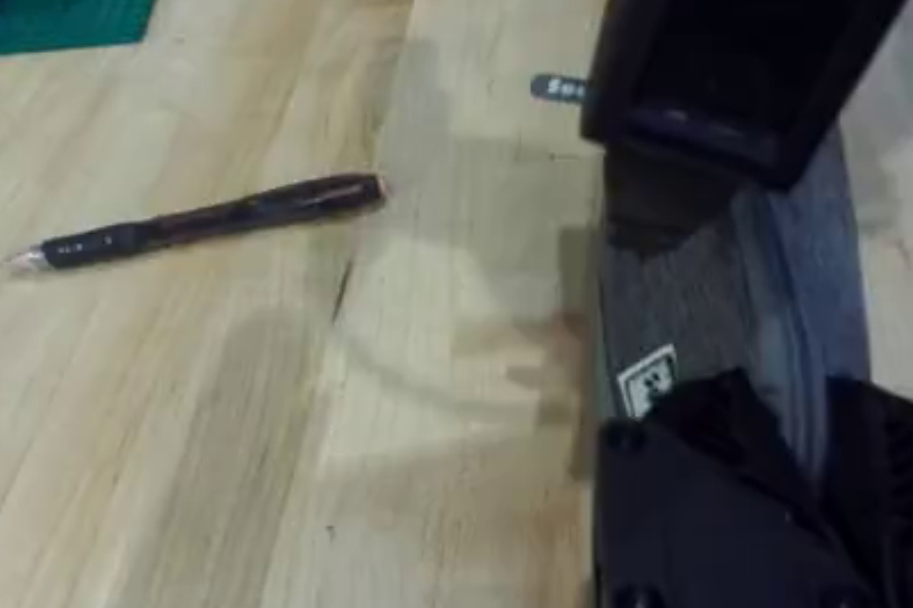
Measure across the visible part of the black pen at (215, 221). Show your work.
True size ≈ 14.9 cm
Edges: (7, 263), (384, 187)
Size in pixels = √((384 − 7)² + (263 − 187)²) = 385 px
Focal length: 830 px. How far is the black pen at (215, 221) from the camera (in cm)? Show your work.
Depth = focal length × true size / size in pixels = 830 × 14.9 / 385 = 32.1 cm
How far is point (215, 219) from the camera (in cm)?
32.4
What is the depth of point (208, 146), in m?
0.359
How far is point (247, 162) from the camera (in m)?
0.352
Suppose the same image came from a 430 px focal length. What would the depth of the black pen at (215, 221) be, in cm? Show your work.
Depth = focal length × true size / size in pixels = 430 × 14.9 / 385 = 16.6 cm
